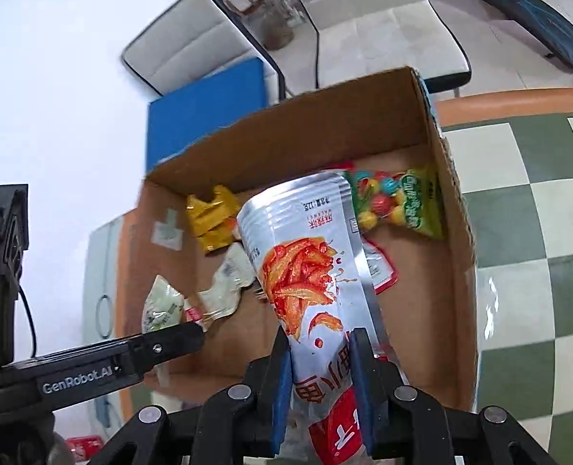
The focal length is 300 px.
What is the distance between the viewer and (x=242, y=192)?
0.376 metres

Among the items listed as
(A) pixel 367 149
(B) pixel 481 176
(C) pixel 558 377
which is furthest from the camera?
(A) pixel 367 149

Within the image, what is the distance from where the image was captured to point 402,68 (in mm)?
186

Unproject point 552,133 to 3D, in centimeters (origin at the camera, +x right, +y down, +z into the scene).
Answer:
(26.3, -11.1, 19.9)

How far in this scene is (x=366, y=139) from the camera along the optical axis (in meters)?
0.272

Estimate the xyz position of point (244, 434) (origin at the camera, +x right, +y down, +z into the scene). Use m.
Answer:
(-0.012, 0.051, 0.063)

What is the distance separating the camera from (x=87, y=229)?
0.678m

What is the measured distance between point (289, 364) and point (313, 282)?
1.28 inches

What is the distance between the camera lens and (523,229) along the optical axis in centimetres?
20.4

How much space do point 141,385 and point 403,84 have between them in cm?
55.9

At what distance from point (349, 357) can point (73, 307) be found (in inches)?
30.37

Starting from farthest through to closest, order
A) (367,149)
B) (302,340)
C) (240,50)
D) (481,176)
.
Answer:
(240,50) → (367,149) → (481,176) → (302,340)

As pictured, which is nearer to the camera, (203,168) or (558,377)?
(558,377)

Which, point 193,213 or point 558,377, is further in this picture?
point 193,213

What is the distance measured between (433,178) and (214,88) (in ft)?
2.530

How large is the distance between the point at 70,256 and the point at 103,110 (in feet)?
1.450

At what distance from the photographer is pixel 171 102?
0.858 metres

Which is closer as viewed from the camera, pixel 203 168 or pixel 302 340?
pixel 302 340

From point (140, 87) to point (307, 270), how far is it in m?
1.052

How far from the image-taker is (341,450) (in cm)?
10.6

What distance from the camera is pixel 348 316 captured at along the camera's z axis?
4.45 inches

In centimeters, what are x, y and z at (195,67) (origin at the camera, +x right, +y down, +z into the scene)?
(-31.2, -54.5, 84.5)

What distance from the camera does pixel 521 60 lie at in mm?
813
